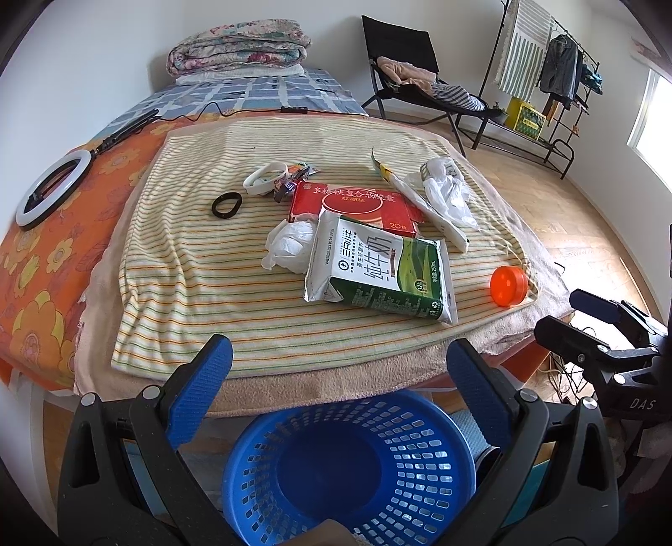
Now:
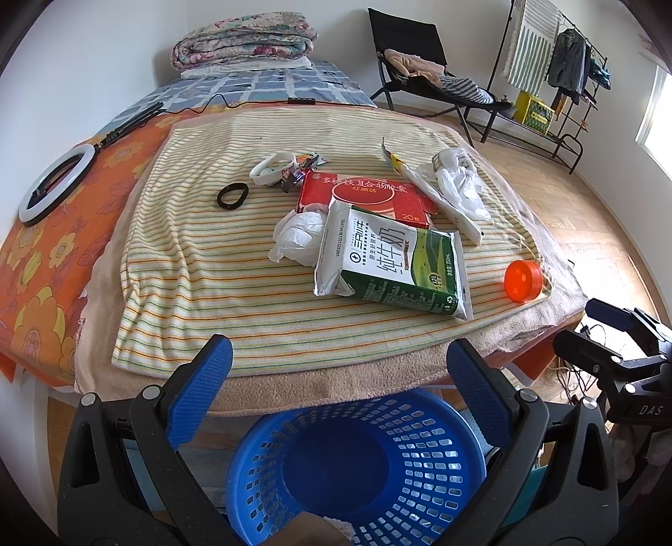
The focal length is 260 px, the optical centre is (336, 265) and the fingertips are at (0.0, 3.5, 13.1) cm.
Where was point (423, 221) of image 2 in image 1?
[410, 230]
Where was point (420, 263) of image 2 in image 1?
[406, 270]
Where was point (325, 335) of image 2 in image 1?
[315, 339]
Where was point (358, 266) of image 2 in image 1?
[346, 274]
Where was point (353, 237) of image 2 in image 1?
[342, 246]
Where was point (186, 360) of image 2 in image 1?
[185, 362]
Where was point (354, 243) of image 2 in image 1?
[342, 252]
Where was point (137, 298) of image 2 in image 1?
[135, 304]
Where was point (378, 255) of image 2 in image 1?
[366, 262]
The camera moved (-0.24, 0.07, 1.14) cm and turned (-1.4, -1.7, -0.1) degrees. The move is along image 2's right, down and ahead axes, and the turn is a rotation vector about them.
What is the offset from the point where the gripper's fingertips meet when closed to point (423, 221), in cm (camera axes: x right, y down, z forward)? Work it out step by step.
Same point in image 1: (410, 230)
Lens distortion: small
Without the rotation = (410, 230) rotated by (1.4, 1.7, 0.1) degrees = (419, 223)
Parallax in x = 419 - 423 = -4 px, too small to triangulate
Depth ≈ 26.2 cm
Right of the camera ≈ 9.2 cm
Down from the camera ≈ -4.6 cm
Offset = (right, down, depth) - fingertips = (9.2, -4.6, 26.2) - (0.0, 3.5, 13.1) = (9.2, -8.1, 13.1) cm
Between the fingers? no
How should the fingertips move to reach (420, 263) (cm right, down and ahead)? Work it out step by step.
Same point in image 1: (406, 270)
Lens distortion: small
Without the rotation = (406, 270) rotated by (1.4, 1.7, 0.1) degrees = (414, 264)
Parallax in x = 414 - 420 = -6 px, too small to triangulate
Depth ≈ 22.1 cm
Right of the camera ≈ 7.4 cm
Down from the camera ≈ -0.1 cm
Offset = (right, down, depth) - fingertips = (7.4, -0.1, 22.1) - (0.0, 3.5, 13.1) = (7.4, -3.6, 9.0) cm
Between the fingers? no
